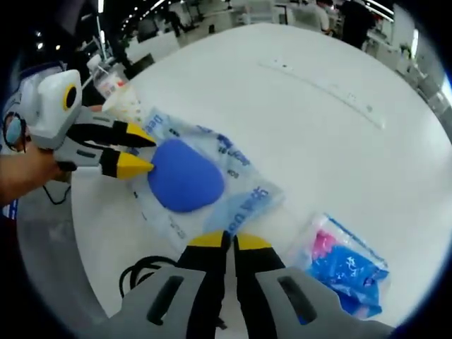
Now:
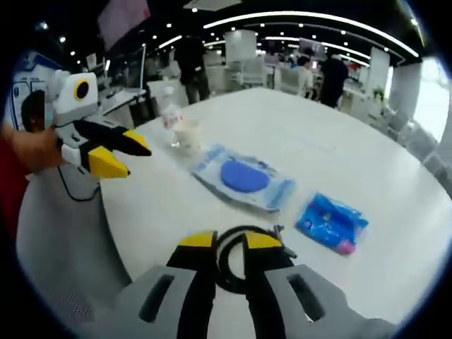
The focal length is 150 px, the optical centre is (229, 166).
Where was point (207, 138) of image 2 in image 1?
[164, 96]
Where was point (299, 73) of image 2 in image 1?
[313, 12]
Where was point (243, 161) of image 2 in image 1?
[191, 134]
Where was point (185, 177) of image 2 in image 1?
hidden
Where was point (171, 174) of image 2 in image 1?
hidden
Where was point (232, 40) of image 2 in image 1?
out of view
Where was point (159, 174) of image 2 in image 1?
hidden
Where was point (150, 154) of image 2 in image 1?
moved
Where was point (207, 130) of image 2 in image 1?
[168, 84]
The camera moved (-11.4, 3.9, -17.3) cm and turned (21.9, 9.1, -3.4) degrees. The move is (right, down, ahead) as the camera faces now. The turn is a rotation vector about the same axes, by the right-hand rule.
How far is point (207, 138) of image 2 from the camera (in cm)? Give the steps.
In image 1: (164, 96)
Lens distortion: too large to triangulate
Depth by eye ≈ 46.5 cm
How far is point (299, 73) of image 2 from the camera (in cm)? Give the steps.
In image 1: (313, 12)
Lens distortion: too large to triangulate
Depth by eye ≈ 192.7 cm
